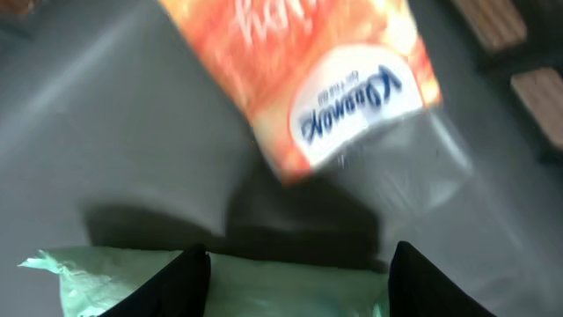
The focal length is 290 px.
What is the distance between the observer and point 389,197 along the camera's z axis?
0.107 meters

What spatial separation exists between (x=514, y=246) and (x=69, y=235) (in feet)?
0.563

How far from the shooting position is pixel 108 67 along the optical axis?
0.108 m

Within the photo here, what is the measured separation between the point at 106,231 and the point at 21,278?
0.040 metres

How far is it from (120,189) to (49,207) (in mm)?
30

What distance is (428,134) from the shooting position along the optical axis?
102mm

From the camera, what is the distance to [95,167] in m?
0.112

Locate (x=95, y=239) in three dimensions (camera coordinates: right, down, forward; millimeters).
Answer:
(-76, 32, 115)

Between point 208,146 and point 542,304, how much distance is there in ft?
0.453

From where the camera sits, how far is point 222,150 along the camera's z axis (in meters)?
0.109

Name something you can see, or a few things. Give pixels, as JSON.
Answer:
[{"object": "orange bag", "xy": [307, 79]}]

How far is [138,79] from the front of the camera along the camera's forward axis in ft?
0.354

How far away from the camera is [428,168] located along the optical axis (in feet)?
0.342

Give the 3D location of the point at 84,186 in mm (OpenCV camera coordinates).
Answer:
(-79, 11, 113)

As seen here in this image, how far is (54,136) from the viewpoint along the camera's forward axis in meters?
0.111
